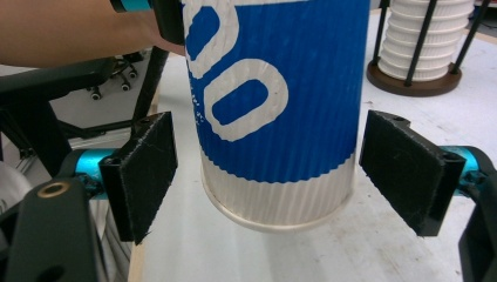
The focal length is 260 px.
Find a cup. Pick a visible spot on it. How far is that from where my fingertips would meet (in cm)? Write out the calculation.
Where the fingertips would meet: at (268, 155), depth ≈ 11.2 cm
Cup: at (276, 88), depth ≈ 8.1 cm
Forward = object depth - fingertip depth = 8.1 - 11.2 = -3.1 cm
Right of the fingertips ≈ 0.0 cm
Down from the fingertips ≈ -2.3 cm
Total distance = sqrt(forward^2 + right^2 + down^2) = sqrt((-3.1)^2 + 0.0^2 + (-2.3)^2) = 3.9 cm
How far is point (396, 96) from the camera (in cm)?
30.5
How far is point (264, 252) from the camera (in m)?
0.180
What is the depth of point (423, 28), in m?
0.257
